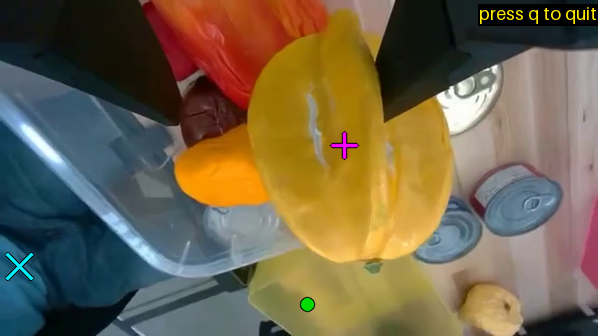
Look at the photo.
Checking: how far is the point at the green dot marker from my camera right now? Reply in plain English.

About 45.2 cm from the camera.

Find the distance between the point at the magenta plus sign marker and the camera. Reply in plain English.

9.3 cm, roughly.

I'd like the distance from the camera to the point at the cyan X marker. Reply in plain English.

Close to 48.9 cm.

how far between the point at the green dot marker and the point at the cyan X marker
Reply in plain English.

~47.3 cm

